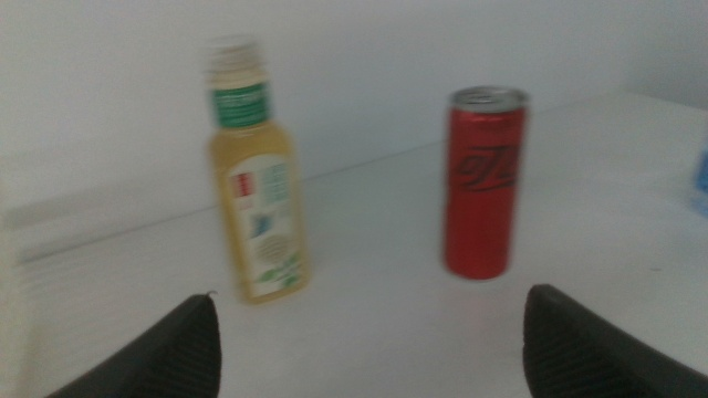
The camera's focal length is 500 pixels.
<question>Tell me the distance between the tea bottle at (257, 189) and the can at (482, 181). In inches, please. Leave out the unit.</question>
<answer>6.5</answer>
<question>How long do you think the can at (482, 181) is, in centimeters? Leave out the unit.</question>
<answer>15.4</answer>
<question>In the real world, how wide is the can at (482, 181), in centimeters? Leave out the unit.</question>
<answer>5.0</answer>
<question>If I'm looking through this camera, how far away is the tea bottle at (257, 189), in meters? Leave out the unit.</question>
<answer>0.369</answer>
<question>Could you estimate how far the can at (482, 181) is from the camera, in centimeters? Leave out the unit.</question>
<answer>36.5</answer>
